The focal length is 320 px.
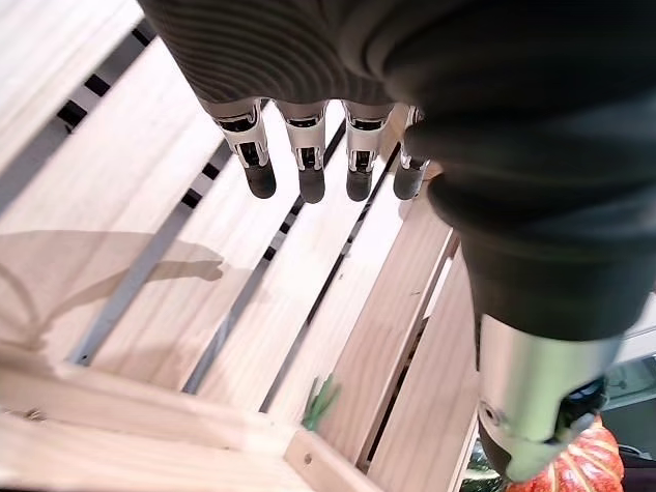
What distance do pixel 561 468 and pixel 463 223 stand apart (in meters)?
0.51

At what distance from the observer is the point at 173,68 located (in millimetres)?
218

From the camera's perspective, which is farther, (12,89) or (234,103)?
(12,89)

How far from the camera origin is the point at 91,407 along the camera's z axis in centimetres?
17.5

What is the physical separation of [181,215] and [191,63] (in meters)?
0.17

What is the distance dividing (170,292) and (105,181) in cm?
8.1

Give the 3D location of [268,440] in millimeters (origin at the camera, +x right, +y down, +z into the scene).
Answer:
(-49, 161, 259)

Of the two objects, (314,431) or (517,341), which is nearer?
(517,341)

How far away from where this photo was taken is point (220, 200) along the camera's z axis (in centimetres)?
24.8

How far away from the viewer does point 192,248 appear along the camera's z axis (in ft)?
0.78

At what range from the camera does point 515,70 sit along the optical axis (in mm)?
46

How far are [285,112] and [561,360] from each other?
11.4 cm

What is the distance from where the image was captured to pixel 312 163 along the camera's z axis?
152mm

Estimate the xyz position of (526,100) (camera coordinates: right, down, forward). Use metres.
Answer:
(0.029, -0.021, 0.047)

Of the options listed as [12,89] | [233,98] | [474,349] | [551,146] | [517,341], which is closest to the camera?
[551,146]

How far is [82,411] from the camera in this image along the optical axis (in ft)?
0.56

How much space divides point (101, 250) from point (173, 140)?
3.29 inches

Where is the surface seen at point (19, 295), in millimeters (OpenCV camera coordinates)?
(-166, 27, 176)

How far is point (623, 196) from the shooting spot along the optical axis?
52 millimetres

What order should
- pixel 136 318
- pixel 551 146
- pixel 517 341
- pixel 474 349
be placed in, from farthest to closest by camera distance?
1. pixel 474 349
2. pixel 136 318
3. pixel 517 341
4. pixel 551 146

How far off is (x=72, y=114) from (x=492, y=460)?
25.6 centimetres

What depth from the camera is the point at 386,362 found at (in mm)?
314
